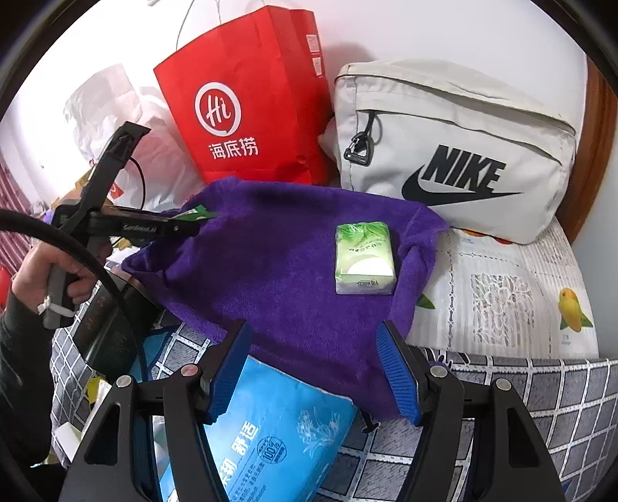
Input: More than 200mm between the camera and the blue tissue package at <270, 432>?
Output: no
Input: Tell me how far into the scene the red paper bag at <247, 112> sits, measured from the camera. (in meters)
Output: approx. 0.25m
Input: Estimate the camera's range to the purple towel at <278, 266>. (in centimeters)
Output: approx. 26cm
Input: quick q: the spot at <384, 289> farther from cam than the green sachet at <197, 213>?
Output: no
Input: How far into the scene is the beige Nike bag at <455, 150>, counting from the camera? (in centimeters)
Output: approx. 19cm
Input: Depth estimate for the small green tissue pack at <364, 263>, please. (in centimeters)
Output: approx. 21cm
